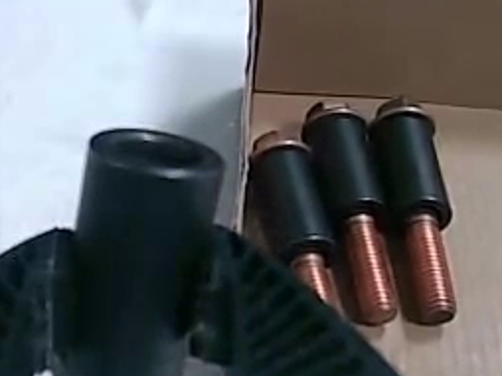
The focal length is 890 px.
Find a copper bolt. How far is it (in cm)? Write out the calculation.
Location: (423, 238)
Edge pixels: (419, 214), (440, 323)
Span in the image = √((440 − 419)² + (323 − 214)²) = 111 px
Real span ≈ 3.0 cm
Depth = focal length × real span / span in the image = 890 × 3.0 / 111 = 24.1 cm
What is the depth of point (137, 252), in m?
0.12
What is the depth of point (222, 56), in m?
0.32
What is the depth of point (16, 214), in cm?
26.3
